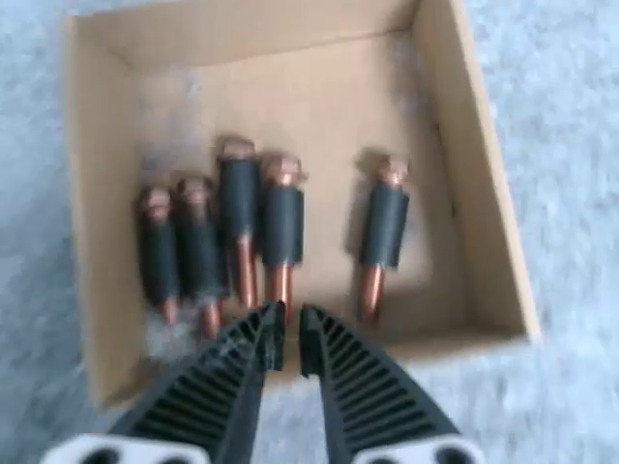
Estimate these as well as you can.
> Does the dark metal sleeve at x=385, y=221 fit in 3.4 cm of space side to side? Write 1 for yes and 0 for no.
1
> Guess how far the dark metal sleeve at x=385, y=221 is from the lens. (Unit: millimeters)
I'd say 188 mm.
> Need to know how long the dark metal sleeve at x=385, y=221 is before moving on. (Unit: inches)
It's 1.3 in long.
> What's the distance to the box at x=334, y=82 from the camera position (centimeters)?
I'd say 21.4 cm.
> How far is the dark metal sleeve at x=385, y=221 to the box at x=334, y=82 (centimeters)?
Somewhere around 7.7 cm.
